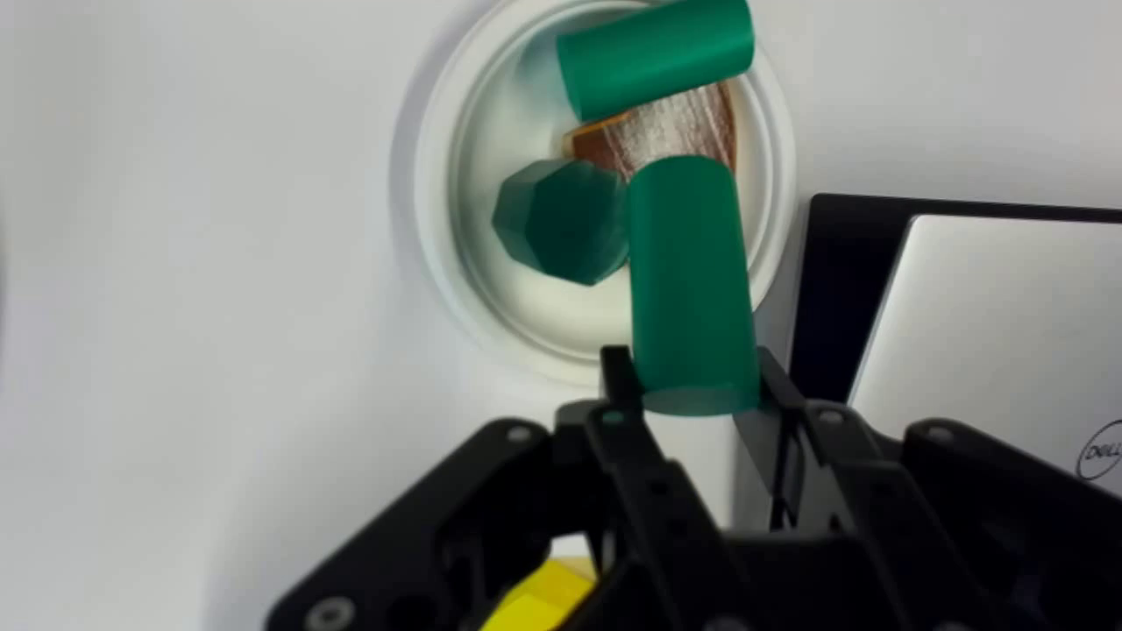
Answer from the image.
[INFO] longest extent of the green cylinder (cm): 6.6
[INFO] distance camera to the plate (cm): 24.8
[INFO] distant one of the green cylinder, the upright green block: upright green block
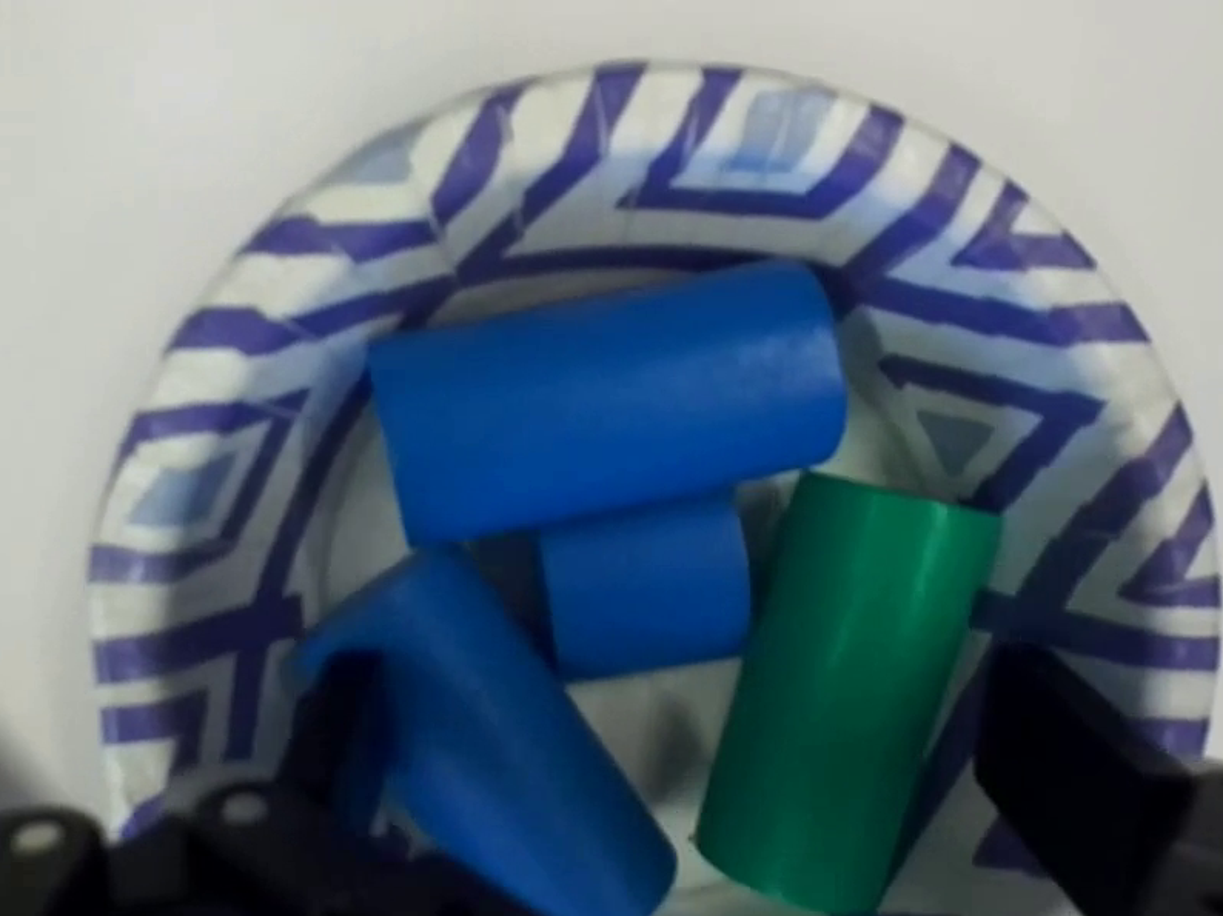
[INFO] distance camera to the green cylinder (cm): 16.0
